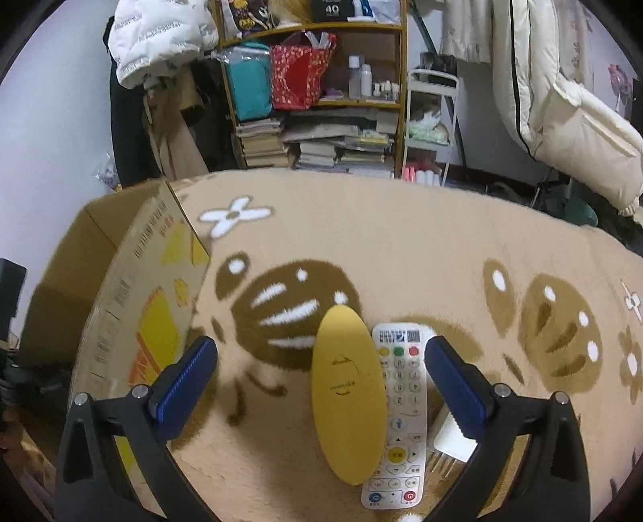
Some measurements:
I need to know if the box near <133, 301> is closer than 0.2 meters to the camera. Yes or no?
yes

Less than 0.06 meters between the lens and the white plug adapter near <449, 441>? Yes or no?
no

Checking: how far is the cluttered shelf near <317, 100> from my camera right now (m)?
0.76 meters

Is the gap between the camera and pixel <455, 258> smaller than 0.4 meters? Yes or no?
yes

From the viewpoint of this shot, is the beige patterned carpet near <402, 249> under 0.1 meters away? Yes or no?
no

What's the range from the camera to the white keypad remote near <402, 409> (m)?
0.14 meters

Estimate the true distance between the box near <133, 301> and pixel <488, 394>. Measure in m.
0.20 meters

